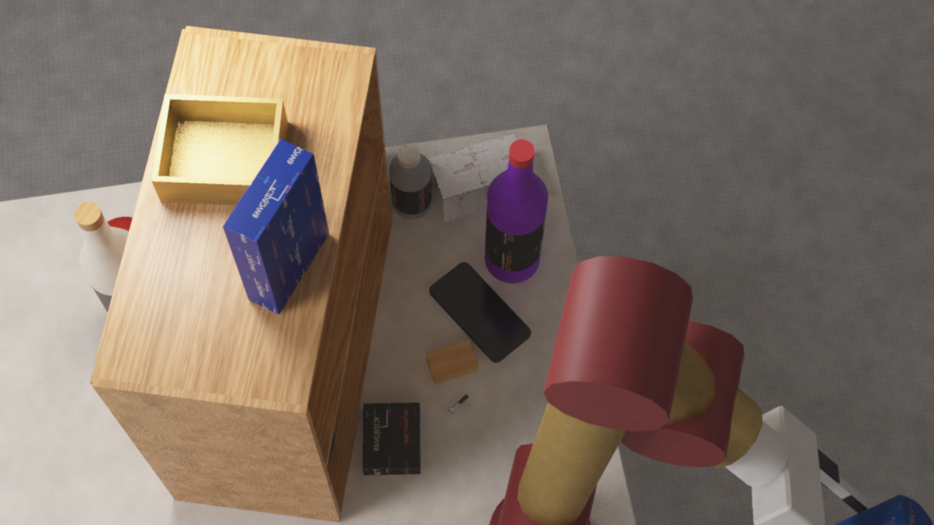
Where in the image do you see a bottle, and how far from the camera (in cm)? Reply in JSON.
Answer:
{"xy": [515, 217], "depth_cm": 167.8}

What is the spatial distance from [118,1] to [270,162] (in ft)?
6.39

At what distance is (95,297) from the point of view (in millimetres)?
1839

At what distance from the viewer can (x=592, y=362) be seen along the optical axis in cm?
101.6

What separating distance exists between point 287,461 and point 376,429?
0.26 metres

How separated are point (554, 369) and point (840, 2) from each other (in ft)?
7.38

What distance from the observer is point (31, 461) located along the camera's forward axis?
5.719ft

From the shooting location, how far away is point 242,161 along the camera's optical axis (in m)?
1.43

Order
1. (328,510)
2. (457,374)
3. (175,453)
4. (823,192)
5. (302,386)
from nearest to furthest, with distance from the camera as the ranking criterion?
(302,386) → (175,453) → (328,510) → (457,374) → (823,192)

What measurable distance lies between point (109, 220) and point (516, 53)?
53.72 inches

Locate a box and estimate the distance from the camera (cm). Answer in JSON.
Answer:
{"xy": [278, 226], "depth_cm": 124.3}

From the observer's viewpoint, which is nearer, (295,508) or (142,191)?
(142,191)

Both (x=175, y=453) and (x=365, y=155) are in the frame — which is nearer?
(x=175, y=453)

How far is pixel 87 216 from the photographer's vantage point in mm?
1554

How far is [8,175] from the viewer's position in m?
2.85

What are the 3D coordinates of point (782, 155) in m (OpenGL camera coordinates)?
(0.668, 0.226, -2.880)

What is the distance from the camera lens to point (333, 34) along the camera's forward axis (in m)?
3.00

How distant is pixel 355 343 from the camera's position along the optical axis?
180.5 cm

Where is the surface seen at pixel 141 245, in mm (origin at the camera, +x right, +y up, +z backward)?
(-333, 18, -1393)
